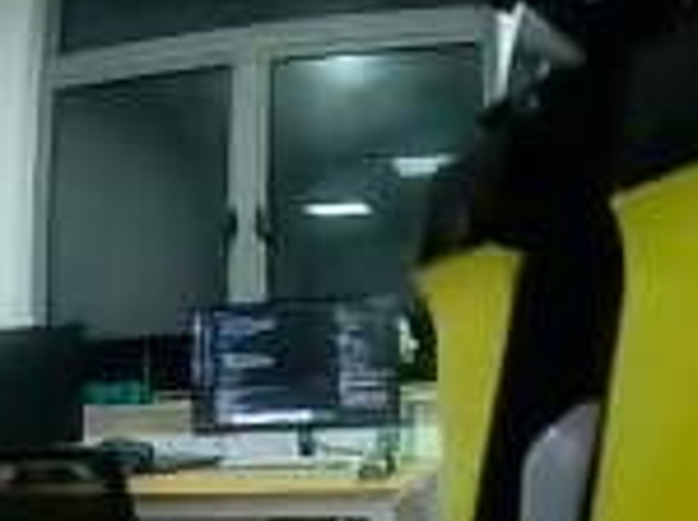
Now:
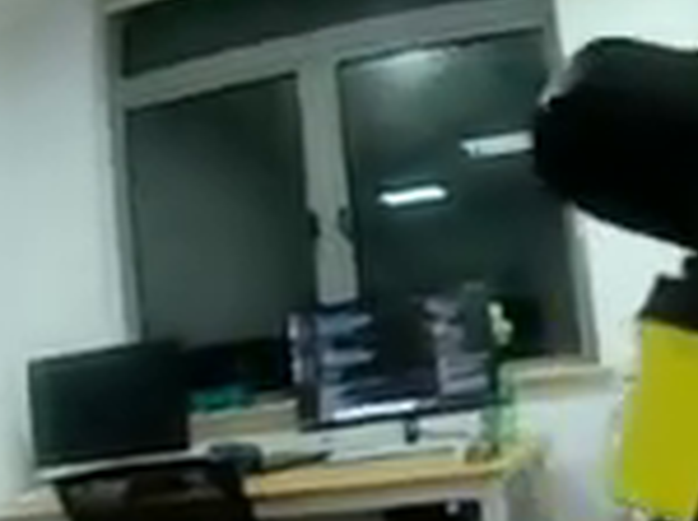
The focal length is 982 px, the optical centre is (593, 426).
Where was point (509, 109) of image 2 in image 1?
[438, 126]
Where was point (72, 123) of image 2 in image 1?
[0, 96]
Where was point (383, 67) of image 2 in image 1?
[318, 69]
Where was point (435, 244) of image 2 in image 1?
[348, 256]
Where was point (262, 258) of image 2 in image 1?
[175, 253]
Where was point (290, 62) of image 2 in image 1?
[227, 55]
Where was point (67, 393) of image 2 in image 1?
out of view
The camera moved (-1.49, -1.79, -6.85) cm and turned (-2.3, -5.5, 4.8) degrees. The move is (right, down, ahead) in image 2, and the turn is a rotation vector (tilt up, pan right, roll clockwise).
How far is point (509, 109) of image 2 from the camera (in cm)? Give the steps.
In image 1: (438, 126)
Lens distortion: too large to triangulate
Estimated depth: about 301.3 cm
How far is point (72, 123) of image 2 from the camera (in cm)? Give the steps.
In image 1: (0, 96)
Lens distortion: too large to triangulate
Estimated depth: about 302.2 cm
